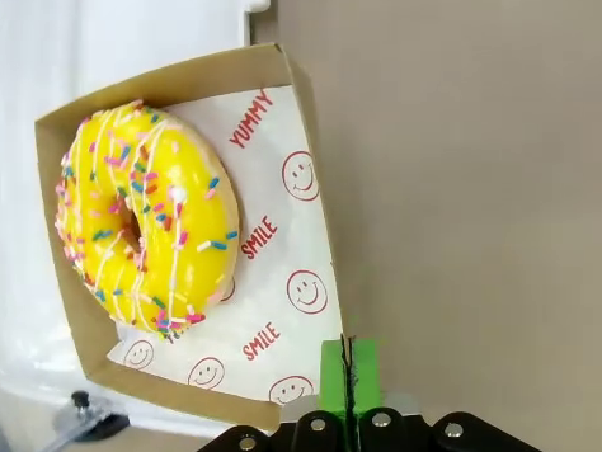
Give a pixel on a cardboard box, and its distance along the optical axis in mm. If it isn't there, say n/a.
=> [302, 123], 151 mm
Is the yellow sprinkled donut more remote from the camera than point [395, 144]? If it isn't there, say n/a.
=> No.
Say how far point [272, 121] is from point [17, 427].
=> 415 mm.
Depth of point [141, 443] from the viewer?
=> 344 mm.
